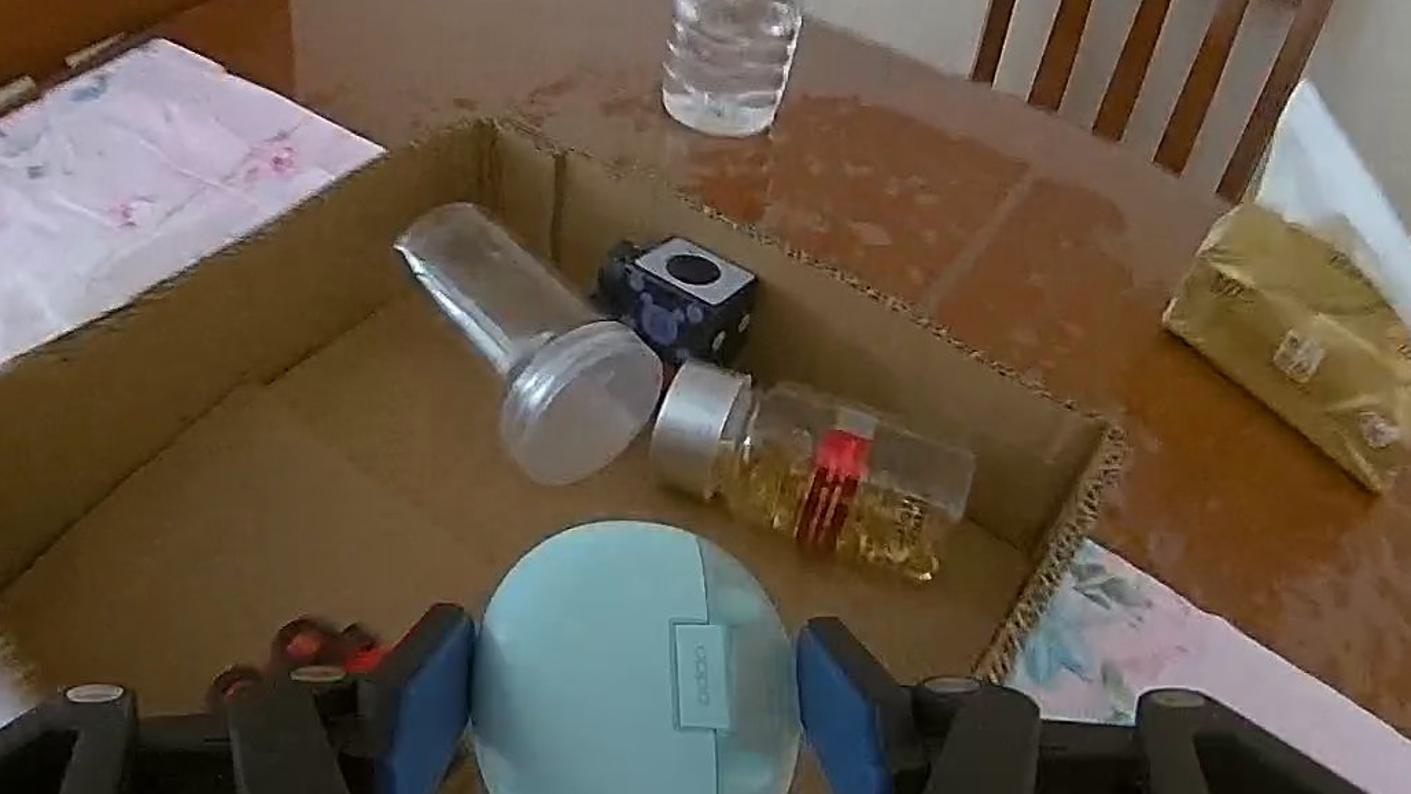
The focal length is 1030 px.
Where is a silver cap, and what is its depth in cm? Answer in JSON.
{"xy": [699, 405], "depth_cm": 29.8}
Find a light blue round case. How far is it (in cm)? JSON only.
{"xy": [638, 728], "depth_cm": 12.4}
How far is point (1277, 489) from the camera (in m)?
0.365
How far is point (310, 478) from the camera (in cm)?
31.4
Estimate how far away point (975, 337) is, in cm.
41.4
